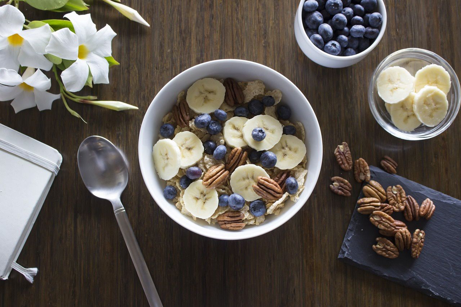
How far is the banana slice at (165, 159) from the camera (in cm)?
66.2
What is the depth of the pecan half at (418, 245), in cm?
69.7
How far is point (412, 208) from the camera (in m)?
0.700
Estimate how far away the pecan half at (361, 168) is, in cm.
70.1
